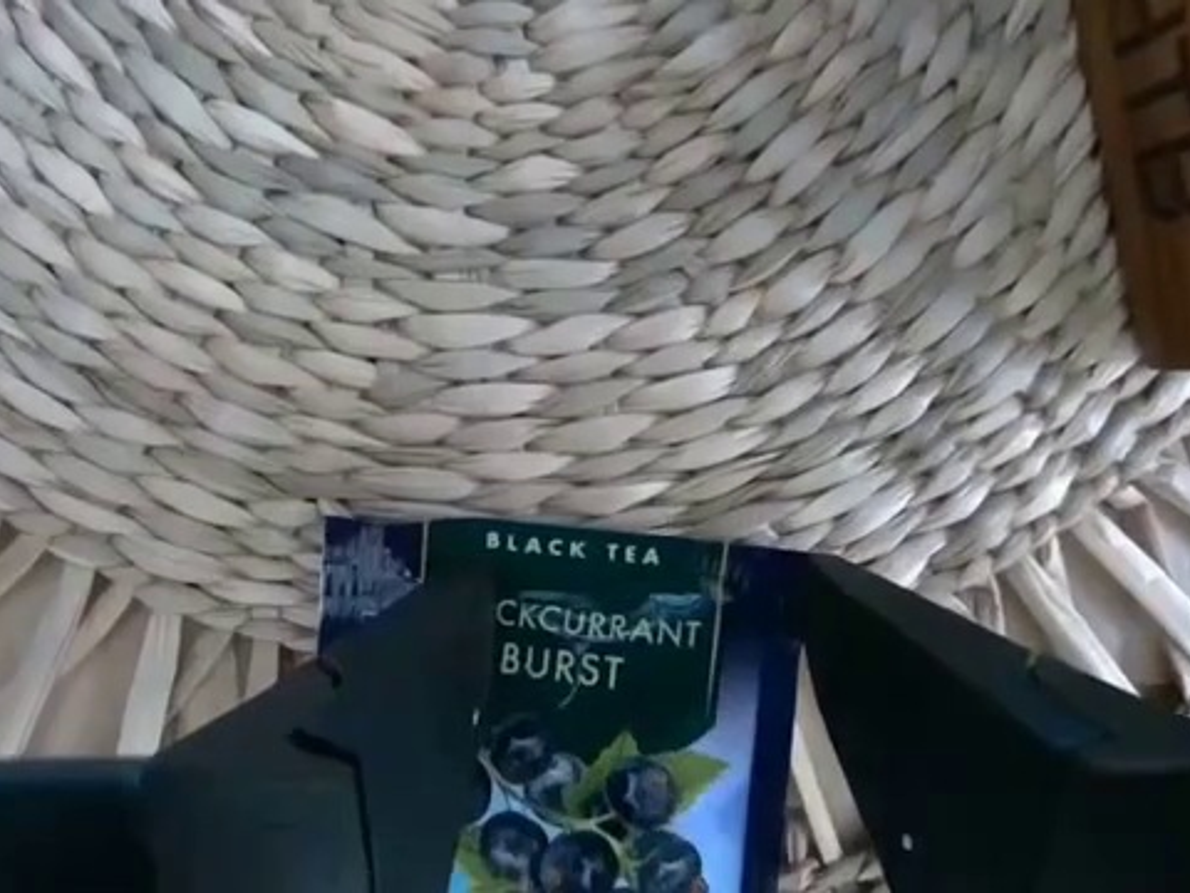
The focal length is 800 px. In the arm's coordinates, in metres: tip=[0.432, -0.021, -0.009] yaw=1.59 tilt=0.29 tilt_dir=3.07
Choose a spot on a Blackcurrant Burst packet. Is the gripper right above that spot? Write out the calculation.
Blackcurrant Burst packet: pixel (633, 723)
Where the gripper would land: (657, 583)
Error right in the image ≈ -0.004 m
Error up in the image ≈ -0.015 m
Image right, in the arm's axes = (cos(yaw), sin(yaw)) = (cos(1.59), sin(1.59)) = (-0.019, 1.000)
Image up, in the arm's axes = (-sin(yaw), cos(yaw)) = (-1.000, -0.019)
Move = error right × image right + error up × image up = -0.004 × (-0.019, 1.000) + (-0.015) × (-1.000, -0.019) = (0.015, -0.004) m
Goal = tip + move = (0.432, -0.021) + (0.015, -0.004) = (0.447, -0.025) m
Distance to move = √(0.015² + (-0.004)²) = 0.016 m
Lined up (within 0.02 m)? 0.016 < 0.02, so yes
